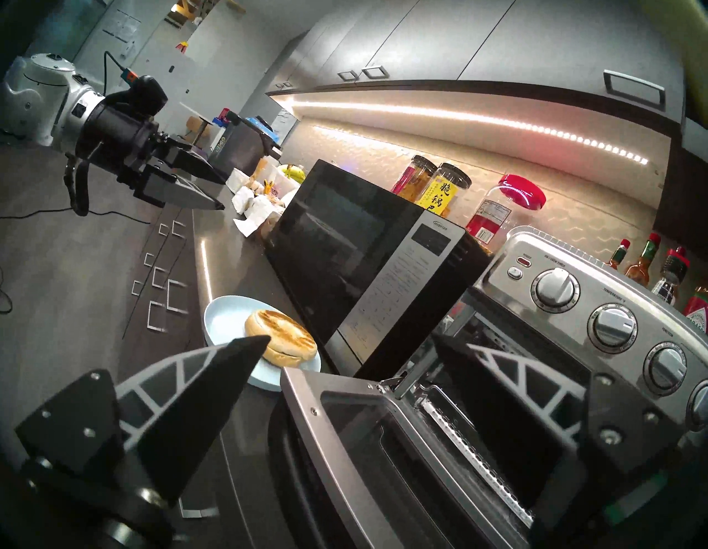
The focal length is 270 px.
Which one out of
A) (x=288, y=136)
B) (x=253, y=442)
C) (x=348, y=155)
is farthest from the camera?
(x=288, y=136)

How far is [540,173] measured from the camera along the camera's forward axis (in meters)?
0.69

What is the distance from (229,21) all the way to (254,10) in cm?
45.7

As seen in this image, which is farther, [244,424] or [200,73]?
[200,73]

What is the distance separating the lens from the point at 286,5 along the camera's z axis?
10.737ft

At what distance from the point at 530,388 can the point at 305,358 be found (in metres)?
0.34

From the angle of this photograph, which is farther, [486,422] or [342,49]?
[342,49]

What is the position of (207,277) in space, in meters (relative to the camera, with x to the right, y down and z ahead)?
(-0.250, 0.016, 0.454)

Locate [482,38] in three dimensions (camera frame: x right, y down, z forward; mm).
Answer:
(310, -541, 530)

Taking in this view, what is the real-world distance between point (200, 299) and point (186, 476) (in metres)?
0.37

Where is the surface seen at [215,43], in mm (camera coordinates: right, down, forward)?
(-2242, -3756, 3782)

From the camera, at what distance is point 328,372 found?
428 mm

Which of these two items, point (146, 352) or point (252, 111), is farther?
point (252, 111)

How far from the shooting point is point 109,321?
1.17 metres

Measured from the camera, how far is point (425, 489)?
0.30 meters

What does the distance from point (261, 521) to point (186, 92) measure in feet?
18.38

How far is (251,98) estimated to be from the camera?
4.26 metres

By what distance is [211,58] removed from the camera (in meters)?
3.87

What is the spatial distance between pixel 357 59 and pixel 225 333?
1.07m

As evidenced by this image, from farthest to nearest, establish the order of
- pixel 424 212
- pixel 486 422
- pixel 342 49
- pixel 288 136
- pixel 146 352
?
pixel 288 136
pixel 342 49
pixel 146 352
pixel 424 212
pixel 486 422

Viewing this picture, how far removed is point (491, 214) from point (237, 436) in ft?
2.05

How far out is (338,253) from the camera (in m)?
0.53

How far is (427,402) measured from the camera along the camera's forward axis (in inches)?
13.23
